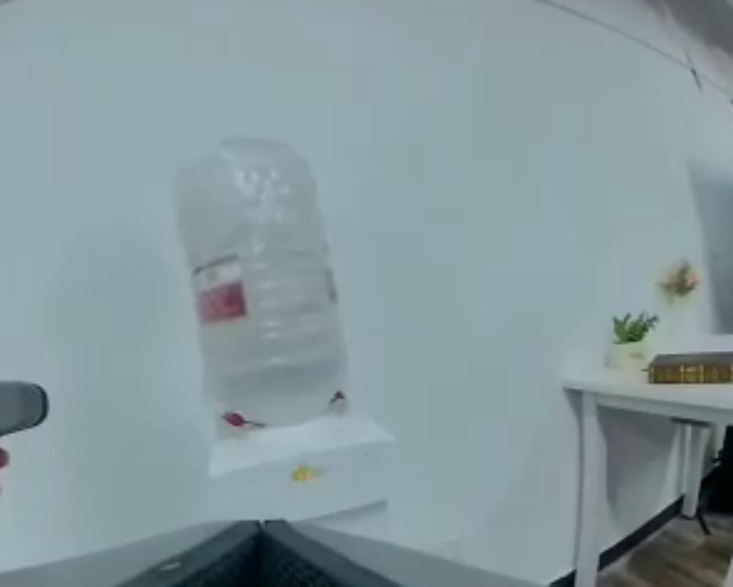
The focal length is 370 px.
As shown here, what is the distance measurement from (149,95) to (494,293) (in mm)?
1041

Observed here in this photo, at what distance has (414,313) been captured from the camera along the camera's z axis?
95.0 centimetres

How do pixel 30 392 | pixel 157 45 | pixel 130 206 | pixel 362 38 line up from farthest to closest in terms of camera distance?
pixel 362 38, pixel 157 45, pixel 130 206, pixel 30 392

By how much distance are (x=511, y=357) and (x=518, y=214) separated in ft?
1.369

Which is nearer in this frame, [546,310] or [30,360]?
[30,360]

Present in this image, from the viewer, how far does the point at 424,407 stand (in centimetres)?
92.5

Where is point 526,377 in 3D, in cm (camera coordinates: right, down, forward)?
(46.0, 22.8, 105.3)

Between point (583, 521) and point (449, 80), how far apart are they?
144.2 cm

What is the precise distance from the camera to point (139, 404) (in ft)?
2.242

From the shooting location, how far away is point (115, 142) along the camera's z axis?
0.747 metres

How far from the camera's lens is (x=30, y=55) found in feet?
2.261

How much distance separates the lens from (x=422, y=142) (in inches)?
40.97

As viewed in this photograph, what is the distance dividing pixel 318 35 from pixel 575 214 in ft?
3.153

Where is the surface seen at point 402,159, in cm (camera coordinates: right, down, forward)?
(10.3, -35.6, 100.7)

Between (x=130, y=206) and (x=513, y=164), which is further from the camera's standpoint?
(x=513, y=164)

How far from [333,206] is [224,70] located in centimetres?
47.2

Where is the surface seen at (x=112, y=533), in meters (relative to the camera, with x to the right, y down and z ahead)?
(-0.552, 0.547, 0.608)

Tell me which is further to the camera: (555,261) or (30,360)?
(555,261)

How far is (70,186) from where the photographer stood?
693mm

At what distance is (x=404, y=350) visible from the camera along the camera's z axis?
0.926 m

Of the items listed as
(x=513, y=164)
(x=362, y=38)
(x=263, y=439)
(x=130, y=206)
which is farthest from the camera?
(x=513, y=164)

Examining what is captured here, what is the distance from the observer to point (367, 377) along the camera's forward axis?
2.892 feet

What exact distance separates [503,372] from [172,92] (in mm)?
1141
